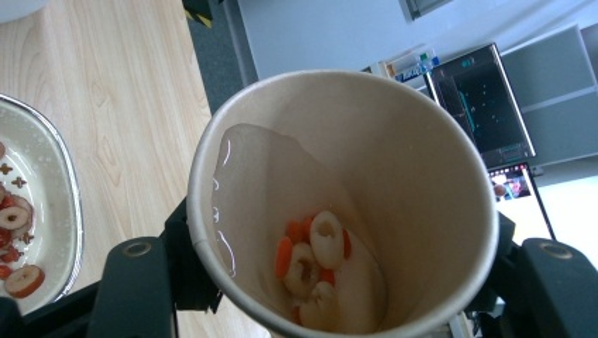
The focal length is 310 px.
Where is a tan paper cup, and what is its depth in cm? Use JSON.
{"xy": [333, 141], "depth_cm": 12.3}
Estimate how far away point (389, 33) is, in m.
1.37
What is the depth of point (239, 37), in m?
1.74
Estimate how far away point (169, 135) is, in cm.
44.3
